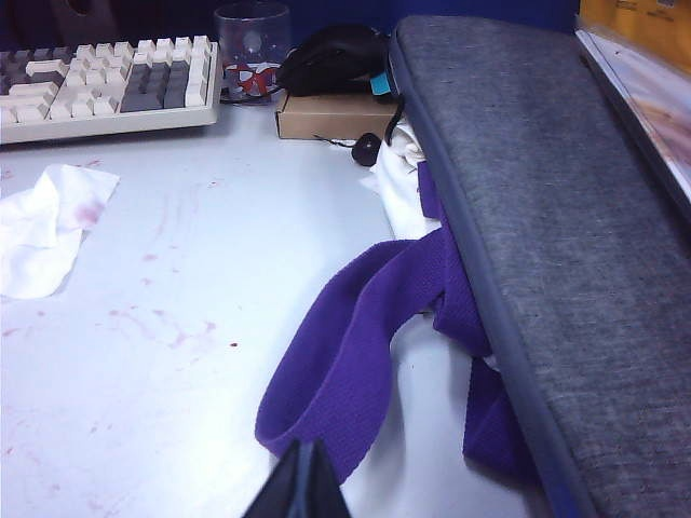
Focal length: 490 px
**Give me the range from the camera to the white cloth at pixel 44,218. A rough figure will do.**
375mm.

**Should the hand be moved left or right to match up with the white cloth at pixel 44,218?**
Left.

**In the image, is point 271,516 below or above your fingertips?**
Below.

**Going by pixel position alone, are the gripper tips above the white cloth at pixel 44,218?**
No.

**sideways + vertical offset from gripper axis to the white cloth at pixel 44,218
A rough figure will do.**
230mm to the left / 89mm down.

